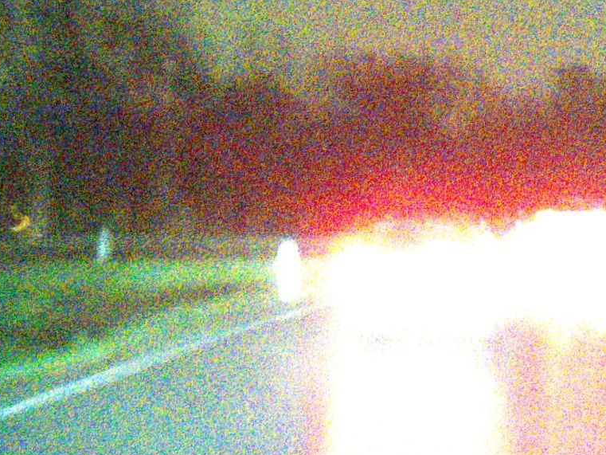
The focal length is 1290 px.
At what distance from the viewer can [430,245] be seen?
14188mm

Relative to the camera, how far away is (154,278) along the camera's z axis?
34.4 m

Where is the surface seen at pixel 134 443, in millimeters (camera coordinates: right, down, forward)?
(-1143, 1407, 8944)

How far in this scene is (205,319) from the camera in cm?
1911

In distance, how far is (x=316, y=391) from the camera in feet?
36.8

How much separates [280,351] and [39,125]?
140 feet

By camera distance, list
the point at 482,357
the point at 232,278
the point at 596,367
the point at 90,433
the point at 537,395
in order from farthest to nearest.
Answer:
the point at 232,278 > the point at 482,357 > the point at 596,367 > the point at 537,395 > the point at 90,433

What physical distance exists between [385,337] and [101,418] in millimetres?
4829

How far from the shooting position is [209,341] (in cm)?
1615

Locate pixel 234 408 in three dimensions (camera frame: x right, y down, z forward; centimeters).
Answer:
(-55, 140, 1058)

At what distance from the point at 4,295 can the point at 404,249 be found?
17.2 metres

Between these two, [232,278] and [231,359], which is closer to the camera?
[231,359]

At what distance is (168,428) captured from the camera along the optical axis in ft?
30.9

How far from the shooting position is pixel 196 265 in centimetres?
3678

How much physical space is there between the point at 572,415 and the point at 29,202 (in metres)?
47.2

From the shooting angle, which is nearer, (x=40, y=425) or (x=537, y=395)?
(x=40, y=425)

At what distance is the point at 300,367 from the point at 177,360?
181 centimetres

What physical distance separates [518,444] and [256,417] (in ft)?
6.95

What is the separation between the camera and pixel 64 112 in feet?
176

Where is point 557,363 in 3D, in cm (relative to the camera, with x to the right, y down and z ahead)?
(280, 143, 1403)

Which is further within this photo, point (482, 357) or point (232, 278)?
point (232, 278)

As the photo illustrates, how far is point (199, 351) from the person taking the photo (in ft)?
48.2

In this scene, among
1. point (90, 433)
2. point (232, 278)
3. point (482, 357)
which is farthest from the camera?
point (232, 278)
